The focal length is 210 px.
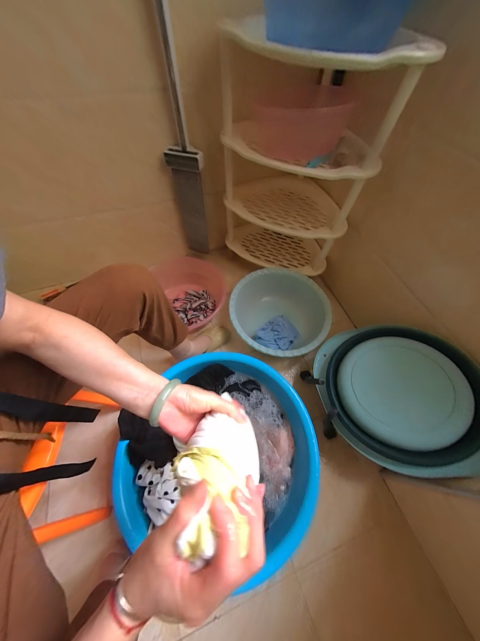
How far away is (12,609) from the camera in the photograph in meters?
0.248

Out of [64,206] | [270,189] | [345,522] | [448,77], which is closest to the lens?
[448,77]

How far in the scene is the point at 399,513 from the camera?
0.568m

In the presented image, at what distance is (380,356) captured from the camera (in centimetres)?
57.5

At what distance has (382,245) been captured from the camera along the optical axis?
2.446 ft

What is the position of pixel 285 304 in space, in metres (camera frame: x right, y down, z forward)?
(0.197, -0.070, 0.909)

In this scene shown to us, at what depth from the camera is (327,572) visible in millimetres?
533

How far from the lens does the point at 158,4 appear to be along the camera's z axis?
0.448 metres

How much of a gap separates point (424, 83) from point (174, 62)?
0.570m

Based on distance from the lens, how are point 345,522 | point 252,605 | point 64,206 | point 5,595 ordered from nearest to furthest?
point 5,595 → point 252,605 → point 345,522 → point 64,206

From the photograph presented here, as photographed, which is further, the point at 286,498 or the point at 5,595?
the point at 286,498

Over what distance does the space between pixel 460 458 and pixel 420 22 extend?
42.25 inches

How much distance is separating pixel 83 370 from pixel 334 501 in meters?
0.749

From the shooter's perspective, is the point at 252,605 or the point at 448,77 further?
the point at 252,605

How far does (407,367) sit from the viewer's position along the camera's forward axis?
21.02 inches

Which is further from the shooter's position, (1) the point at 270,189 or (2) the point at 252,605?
(1) the point at 270,189

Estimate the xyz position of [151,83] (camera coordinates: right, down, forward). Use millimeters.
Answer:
(-228, -608, 535)

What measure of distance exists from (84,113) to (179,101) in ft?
0.826

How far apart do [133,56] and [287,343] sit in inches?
34.38

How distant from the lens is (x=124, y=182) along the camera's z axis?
0.721 meters

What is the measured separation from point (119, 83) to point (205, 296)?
24.67 inches

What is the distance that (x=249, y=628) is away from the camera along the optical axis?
1.579ft

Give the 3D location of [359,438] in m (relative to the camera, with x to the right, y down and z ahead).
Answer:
(0.299, 0.295, 0.522)
